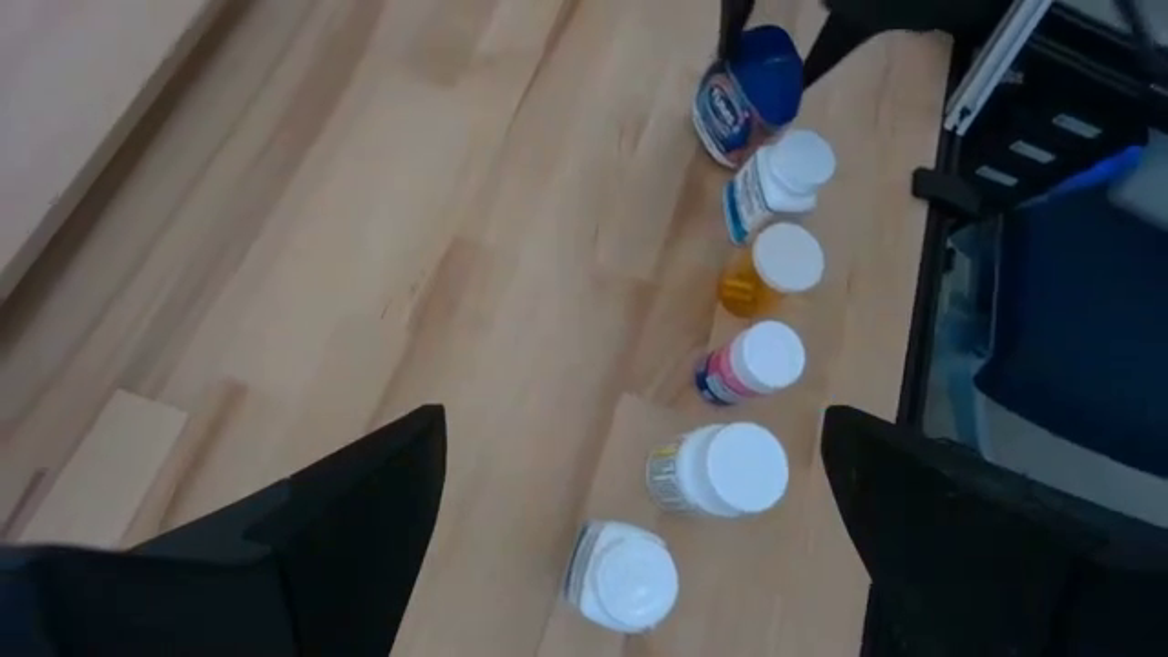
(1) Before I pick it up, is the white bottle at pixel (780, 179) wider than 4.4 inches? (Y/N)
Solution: N
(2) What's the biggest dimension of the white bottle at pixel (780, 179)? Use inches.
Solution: 3.3
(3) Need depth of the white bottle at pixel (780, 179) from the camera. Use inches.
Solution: 14.7
